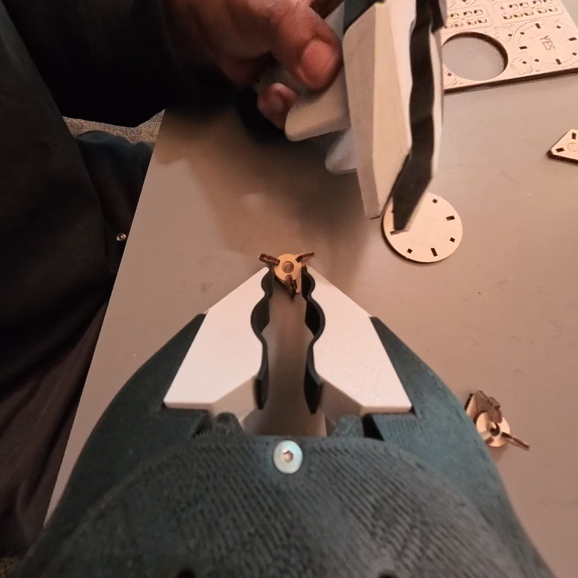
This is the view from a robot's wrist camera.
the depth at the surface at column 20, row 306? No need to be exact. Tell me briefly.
Roughly 18 cm.

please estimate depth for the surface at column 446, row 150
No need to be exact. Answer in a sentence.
It's 18 cm away.

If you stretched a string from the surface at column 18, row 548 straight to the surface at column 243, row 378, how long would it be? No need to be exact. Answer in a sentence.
I get 29 cm.

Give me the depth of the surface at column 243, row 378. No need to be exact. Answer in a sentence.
It's 7 cm away.

